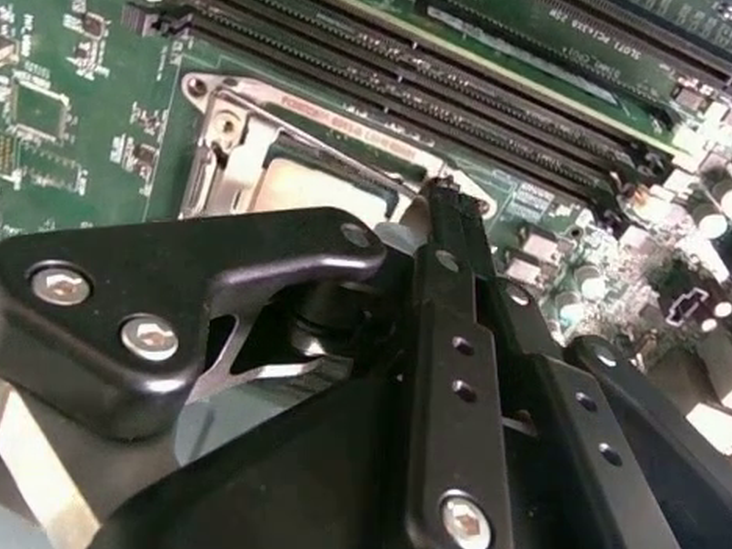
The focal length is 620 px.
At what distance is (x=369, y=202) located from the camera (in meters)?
0.192

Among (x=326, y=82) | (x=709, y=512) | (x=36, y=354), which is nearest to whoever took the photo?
(x=36, y=354)

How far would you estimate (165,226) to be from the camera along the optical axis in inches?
3.74

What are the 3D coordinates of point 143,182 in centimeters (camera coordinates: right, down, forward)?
(-7.3, -3.1, 20.7)

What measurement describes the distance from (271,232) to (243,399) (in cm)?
16.6

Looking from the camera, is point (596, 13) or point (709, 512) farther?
point (596, 13)

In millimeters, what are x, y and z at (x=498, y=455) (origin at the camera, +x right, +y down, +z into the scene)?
(16, 22, 76)

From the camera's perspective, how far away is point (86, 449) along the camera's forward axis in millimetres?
72

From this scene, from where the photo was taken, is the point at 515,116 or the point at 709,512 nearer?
the point at 709,512

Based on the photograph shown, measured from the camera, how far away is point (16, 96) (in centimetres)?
19.4

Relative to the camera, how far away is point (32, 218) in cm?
22.1

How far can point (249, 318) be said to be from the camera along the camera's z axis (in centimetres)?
10.2

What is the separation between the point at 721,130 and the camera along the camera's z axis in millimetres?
173

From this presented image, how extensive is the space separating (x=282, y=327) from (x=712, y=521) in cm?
7.6

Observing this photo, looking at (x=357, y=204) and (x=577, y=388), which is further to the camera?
(x=357, y=204)

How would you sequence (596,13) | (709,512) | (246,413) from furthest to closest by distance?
(246,413) → (596,13) → (709,512)

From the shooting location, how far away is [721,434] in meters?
0.203

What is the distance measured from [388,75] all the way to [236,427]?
0.150m

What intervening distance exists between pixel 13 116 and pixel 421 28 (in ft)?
0.457

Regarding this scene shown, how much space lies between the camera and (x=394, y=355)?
0.331 ft

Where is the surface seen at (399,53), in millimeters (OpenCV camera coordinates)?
(9, -62, 171)

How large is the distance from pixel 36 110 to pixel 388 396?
0.546ft
